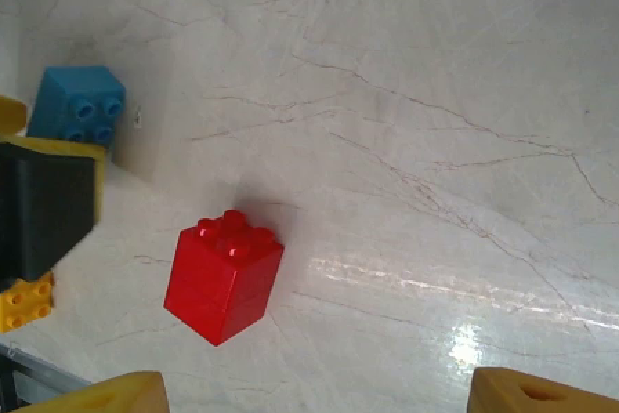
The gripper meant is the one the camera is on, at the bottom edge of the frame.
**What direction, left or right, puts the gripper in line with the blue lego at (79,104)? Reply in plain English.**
I'd say left.

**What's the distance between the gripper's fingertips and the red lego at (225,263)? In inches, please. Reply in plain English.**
Around 4.7 inches to the red lego at (225,263).

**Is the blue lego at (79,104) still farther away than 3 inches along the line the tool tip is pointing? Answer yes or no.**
Yes.

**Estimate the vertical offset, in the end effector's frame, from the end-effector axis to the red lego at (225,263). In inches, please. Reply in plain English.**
You'd move 1.6 inches down.

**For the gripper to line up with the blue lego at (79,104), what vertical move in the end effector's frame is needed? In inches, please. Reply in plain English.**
I'd say 0.1 inches up.

